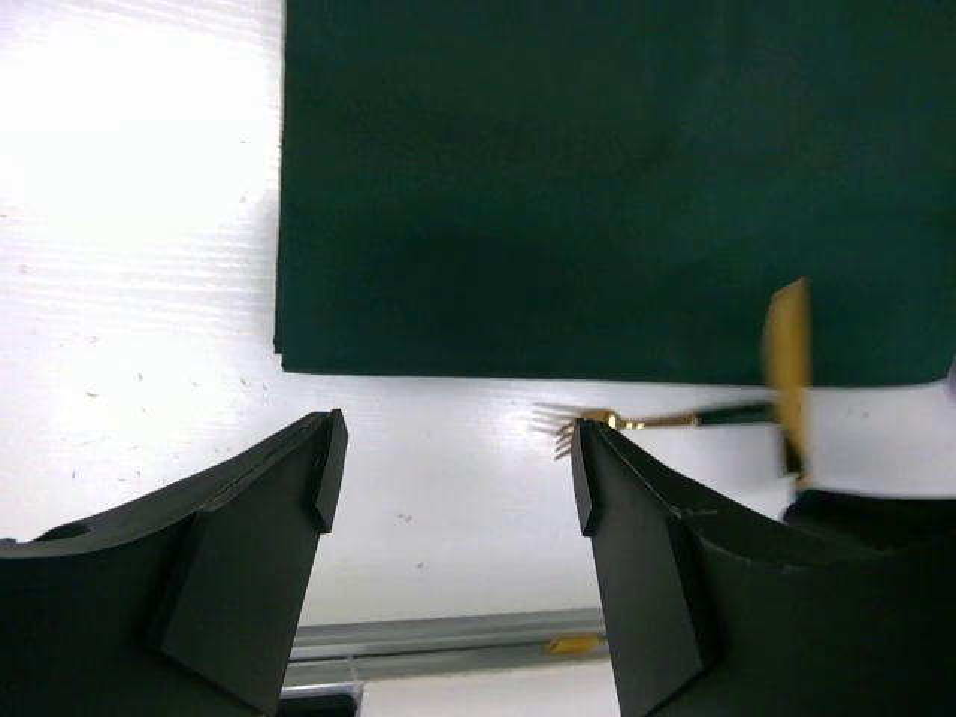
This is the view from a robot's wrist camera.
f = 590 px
the fork lateral side	right
the fork depth (from camera)	412 mm
